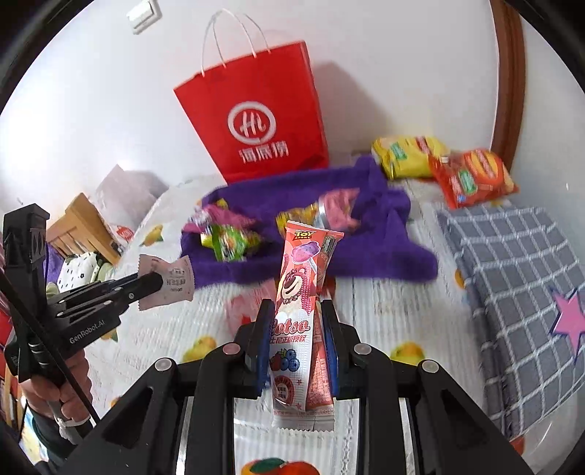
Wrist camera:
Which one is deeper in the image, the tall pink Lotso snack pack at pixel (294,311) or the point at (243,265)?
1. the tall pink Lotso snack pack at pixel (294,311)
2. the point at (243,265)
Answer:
2
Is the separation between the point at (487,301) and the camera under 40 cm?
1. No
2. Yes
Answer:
2
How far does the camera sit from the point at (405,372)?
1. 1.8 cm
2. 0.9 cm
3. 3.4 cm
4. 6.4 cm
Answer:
4
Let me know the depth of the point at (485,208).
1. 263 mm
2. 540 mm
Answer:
1
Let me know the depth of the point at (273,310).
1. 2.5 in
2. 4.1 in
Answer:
2
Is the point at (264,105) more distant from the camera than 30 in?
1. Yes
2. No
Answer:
2
